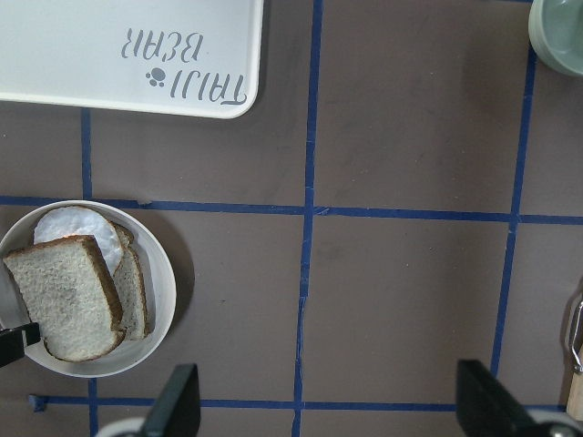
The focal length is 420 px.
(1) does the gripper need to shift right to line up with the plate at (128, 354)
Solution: No
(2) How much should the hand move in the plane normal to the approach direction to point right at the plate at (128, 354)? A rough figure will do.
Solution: Left: 20 centimeters, then down: 14 centimeters
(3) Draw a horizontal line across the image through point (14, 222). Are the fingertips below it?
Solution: Yes
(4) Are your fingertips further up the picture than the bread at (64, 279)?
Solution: No
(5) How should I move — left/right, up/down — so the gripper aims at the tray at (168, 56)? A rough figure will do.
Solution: Left: 14 centimeters, then up: 19 centimeters
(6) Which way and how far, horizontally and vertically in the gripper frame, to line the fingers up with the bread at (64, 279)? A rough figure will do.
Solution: Left: 25 centimeters, then down: 4 centimeters
